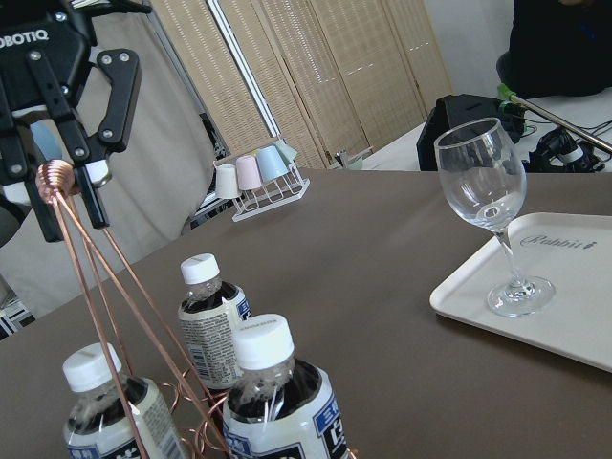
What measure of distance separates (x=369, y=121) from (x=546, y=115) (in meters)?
1.351

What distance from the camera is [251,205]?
1.372 metres

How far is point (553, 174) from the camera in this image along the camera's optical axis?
27.69 inches

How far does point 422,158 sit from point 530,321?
0.613 meters

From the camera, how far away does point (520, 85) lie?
5.063ft

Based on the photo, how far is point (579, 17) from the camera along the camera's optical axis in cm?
123.2

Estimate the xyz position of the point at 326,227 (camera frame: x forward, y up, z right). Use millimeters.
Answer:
(937, 2, 41)

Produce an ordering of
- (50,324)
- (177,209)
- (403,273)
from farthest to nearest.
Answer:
(177,209)
(50,324)
(403,273)

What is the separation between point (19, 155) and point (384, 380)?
384 millimetres

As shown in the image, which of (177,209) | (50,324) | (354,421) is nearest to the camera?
(354,421)

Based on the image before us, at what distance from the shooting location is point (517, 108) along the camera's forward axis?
116.6 cm

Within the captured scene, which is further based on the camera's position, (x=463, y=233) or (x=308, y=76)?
(x=308, y=76)

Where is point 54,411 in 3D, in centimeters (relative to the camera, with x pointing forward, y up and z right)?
(73.4, -30.6, -42.2)

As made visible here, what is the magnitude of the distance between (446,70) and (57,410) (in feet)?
8.530

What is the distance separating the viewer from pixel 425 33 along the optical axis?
8.267 ft

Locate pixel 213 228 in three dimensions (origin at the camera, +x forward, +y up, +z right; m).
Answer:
(1.354, 0.000, -0.286)

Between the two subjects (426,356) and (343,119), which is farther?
(343,119)

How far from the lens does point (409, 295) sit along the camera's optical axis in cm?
58.6

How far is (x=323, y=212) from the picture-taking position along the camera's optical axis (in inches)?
40.43

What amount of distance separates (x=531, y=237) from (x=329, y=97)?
67.89 inches

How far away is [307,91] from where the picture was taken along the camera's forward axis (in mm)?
2023

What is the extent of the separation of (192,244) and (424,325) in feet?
2.981

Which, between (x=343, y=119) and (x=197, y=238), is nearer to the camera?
(x=197, y=238)
